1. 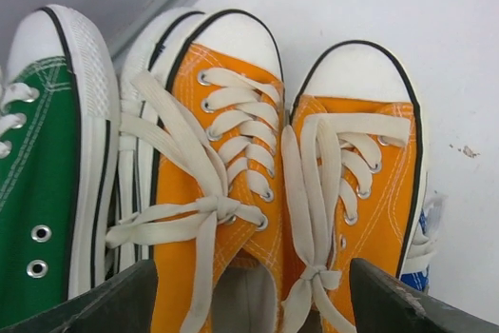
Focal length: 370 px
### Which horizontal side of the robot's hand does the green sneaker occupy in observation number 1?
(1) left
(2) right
(1)

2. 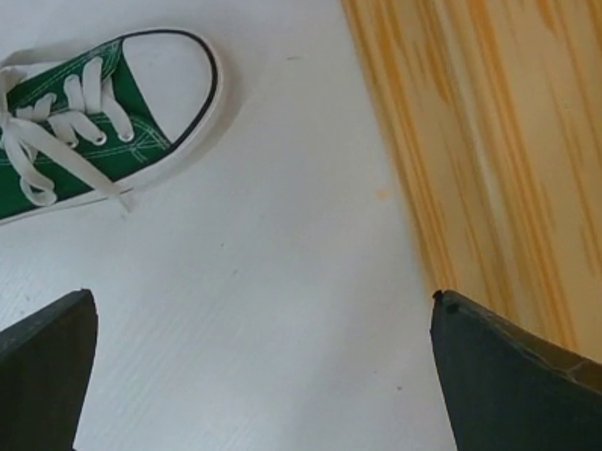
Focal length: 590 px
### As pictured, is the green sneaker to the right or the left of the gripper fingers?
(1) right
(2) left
(2)

